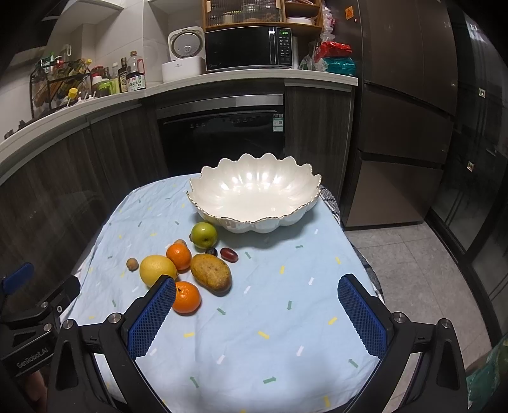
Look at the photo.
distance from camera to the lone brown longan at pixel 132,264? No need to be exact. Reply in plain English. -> The z-distance from the camera to the lone brown longan at pixel 132,264 is 30cm.
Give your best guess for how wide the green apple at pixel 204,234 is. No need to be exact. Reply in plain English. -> The physical width of the green apple at pixel 204,234 comes out to 5cm.
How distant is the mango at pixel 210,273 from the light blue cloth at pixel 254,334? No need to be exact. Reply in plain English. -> The estimated distance from the mango at pixel 210,273 to the light blue cloth at pixel 254,334 is 11cm.
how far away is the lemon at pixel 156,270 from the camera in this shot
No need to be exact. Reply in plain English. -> The lemon at pixel 156,270 appears at a camera distance of 26cm.
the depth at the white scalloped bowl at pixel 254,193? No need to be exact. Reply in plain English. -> The white scalloped bowl at pixel 254,193 lies at roughly 48cm from the camera.
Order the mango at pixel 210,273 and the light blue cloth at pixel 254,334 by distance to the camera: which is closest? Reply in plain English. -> Weighing the mango at pixel 210,273 against the light blue cloth at pixel 254,334 for camera distance, the nearer is the light blue cloth.
